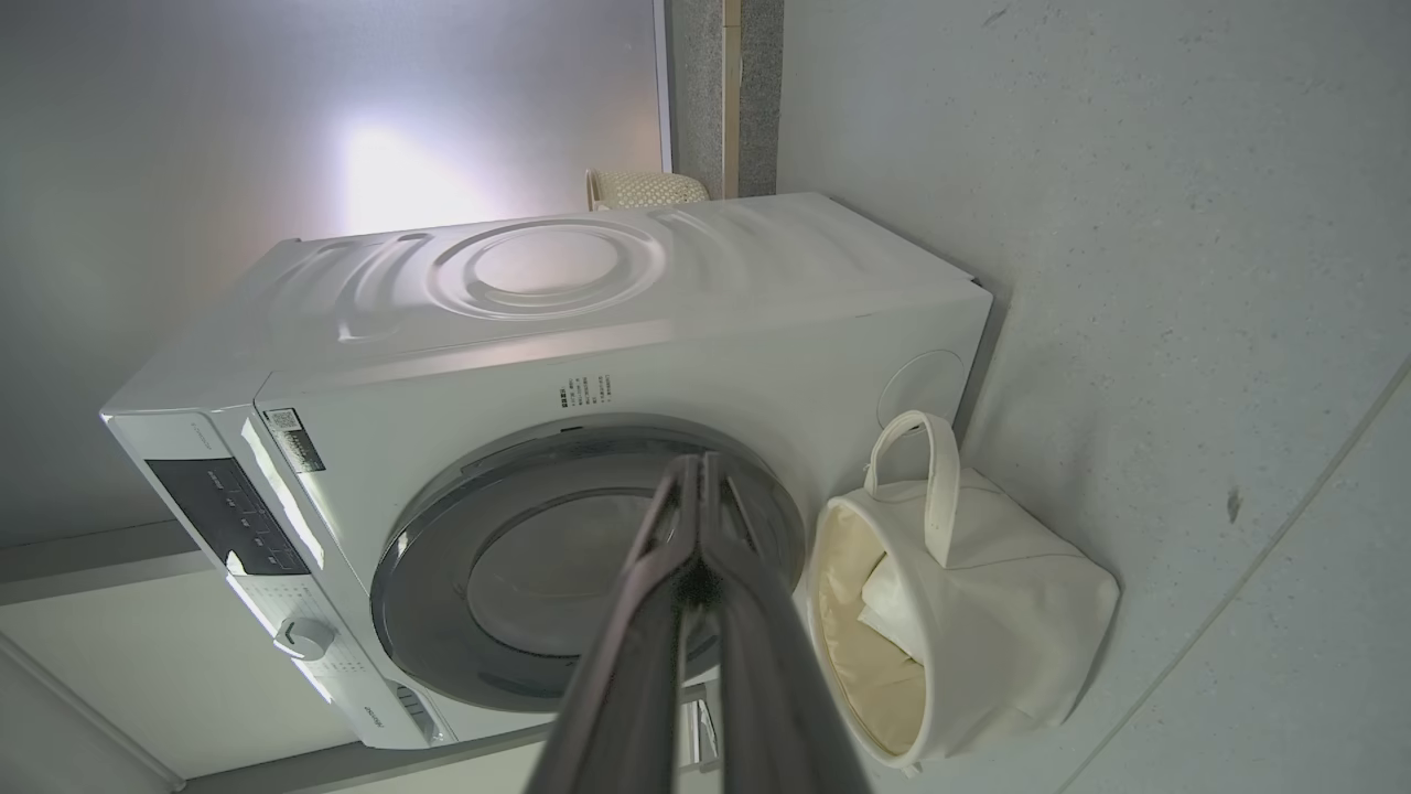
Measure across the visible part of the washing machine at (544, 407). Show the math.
Physical span ≈ 90.3 cm
Opposite edges: (263, 624), (820, 195)
Span in pixels = sqrt((820 - 263)^2 + (624 - 195)^2) = 703 px
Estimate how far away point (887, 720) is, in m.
0.638
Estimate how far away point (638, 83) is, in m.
1.242
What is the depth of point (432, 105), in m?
1.143
